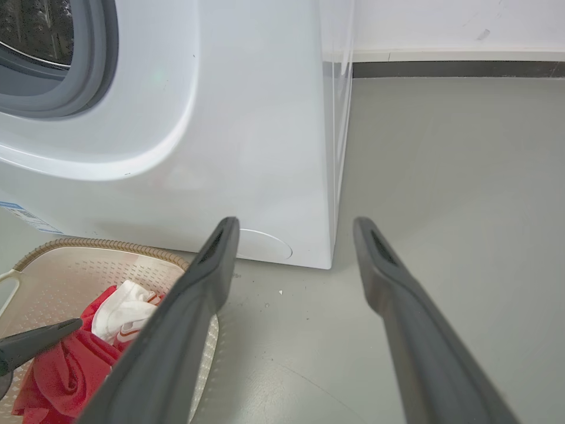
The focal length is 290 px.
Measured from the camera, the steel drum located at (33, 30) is 0.38 m away.
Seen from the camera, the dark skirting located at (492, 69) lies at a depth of 0.68 m.
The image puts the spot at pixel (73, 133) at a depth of 0.33 m.
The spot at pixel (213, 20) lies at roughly 0.17 m from the camera.
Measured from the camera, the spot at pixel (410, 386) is 0.06 m away.
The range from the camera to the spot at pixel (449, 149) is 0.60 m.
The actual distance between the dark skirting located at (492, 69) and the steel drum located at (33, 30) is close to 0.91 m.
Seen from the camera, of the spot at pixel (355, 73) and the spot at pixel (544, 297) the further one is the spot at pixel (355, 73).
